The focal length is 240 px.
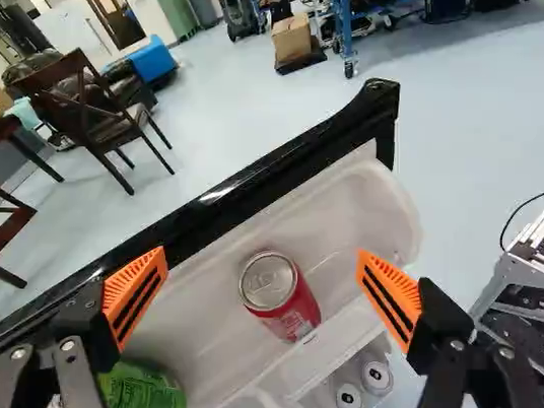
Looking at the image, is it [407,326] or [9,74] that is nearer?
[407,326]

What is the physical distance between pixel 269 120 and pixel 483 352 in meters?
2.008

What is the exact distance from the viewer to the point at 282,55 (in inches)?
103.27

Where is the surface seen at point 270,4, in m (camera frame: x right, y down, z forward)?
(-0.024, -3.224, 3.832)

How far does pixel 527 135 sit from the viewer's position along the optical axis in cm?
114.4

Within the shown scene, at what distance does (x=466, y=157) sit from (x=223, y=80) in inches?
108.76

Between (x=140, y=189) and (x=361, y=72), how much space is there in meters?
2.048

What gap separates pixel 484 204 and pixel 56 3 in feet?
28.262

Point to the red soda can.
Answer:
(281, 298)

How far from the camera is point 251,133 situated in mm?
1918

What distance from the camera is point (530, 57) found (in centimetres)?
151.2

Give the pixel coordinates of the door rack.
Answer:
[351, 206]

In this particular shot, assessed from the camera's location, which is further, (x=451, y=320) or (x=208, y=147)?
(x=208, y=147)

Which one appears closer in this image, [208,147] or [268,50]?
[208,147]

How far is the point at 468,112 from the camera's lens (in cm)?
136.3

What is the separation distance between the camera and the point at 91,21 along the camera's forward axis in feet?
18.202

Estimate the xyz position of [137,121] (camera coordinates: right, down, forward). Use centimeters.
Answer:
(-92.9, -57.2, 163.3)

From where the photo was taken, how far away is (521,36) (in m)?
1.700

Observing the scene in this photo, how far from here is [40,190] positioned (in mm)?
2484
